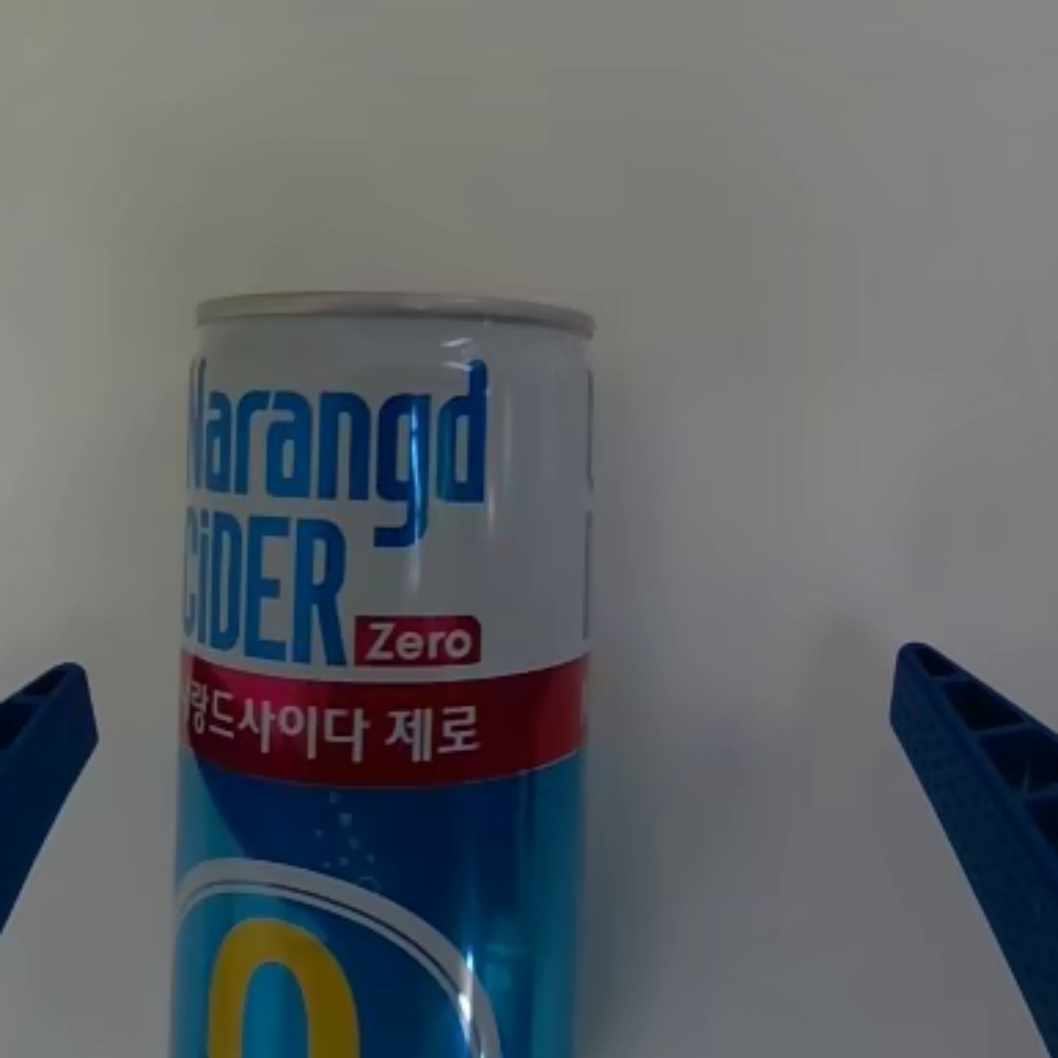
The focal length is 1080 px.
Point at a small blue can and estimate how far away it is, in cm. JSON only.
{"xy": [369, 812], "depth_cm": 11.7}
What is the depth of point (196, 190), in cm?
17.7
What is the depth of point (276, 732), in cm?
11.9
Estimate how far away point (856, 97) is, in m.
0.160
